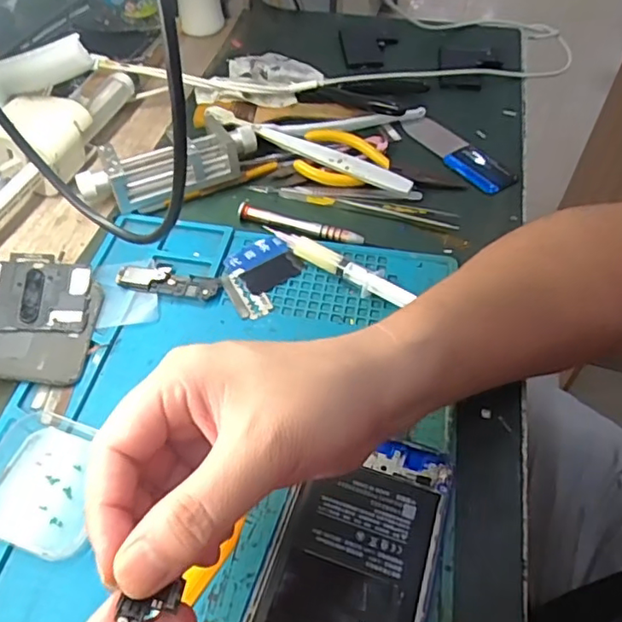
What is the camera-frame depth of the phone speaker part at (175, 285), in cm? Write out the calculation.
Opposite edges: (117, 274), (221, 288)
Real size across the line of sight ≈ 7.0 cm
Apparent size = √((221 − 117)² + (288 − 274)²) = 105 px
Focal length ≈ 580 px
Distance from the camera = focal length × real size ÷ apparent size = 580 × 7.0 ÷ 105 = 38.7 cm
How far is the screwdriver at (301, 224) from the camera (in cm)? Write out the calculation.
Opposite edges: (238, 208), (364, 243)
Real size across the line of sight ≈ 9.5 cm
Apparent size = √((364 − 238)² + (243 − 208)²) = 131 px
Distance from the camera = focal length × real size ÷ apparent size = 580 × 9.5 ÷ 131 = 42.1 cm
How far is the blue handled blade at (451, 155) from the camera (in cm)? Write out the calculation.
Opposite edges: (411, 121), (506, 188)
Real size across the line of sight ≈ 9.6 cm
Apparent size = √((506 − 411)² + (188 − 121)²) = 116 px
Distance from the camera = focal length × real size ÷ apparent size = 580 × 9.6 ÷ 116 = 48.0 cm
